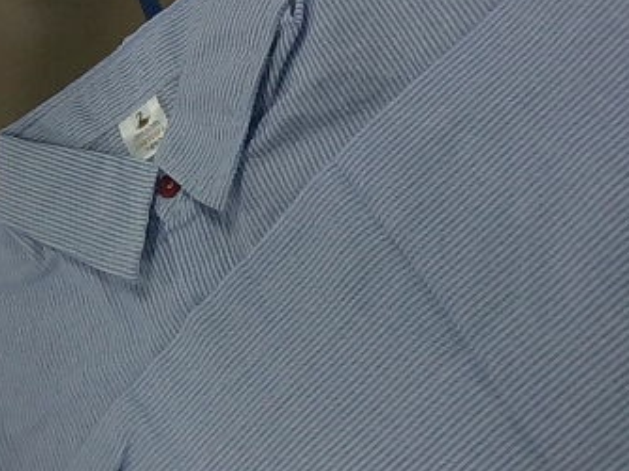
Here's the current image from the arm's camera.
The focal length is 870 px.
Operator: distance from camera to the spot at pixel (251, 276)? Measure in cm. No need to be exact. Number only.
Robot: 36
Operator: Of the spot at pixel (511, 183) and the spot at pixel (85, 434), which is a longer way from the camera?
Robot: spot at pixel (85, 434)
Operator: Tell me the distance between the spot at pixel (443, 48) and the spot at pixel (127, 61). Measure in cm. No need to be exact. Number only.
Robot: 16
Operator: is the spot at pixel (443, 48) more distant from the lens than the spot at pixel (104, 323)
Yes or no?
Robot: No
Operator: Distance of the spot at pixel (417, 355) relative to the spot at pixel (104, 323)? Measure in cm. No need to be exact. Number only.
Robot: 15
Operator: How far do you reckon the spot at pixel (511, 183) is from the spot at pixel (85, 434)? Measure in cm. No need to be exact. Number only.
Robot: 22
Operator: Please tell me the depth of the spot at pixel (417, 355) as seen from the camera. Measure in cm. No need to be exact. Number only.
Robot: 33
